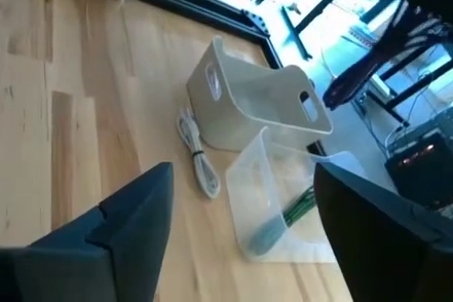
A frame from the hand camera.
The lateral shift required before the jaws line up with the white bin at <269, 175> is 4.3 centimetres right.
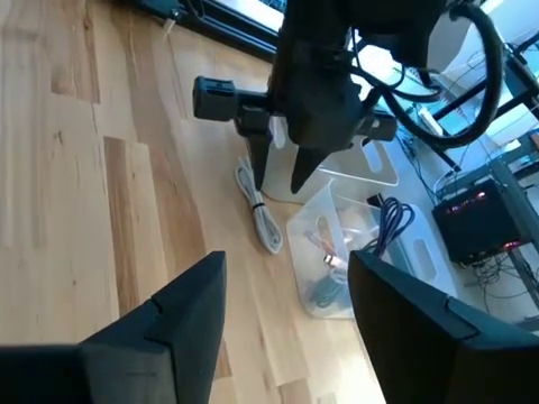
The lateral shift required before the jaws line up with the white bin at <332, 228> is 6.5 centimetres right.
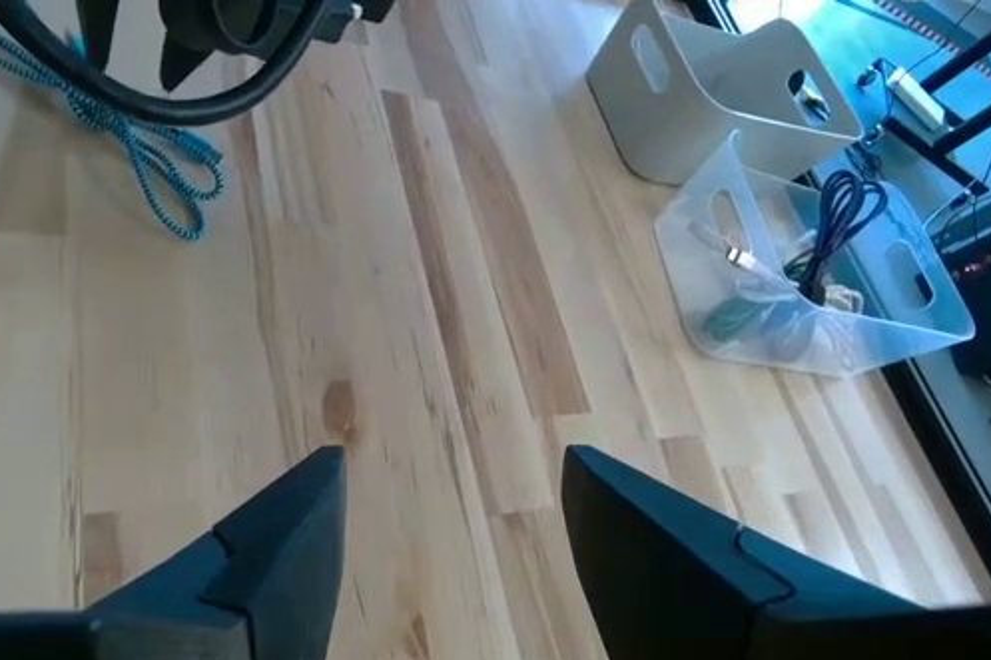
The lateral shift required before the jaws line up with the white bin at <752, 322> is 20.9 centimetres right.
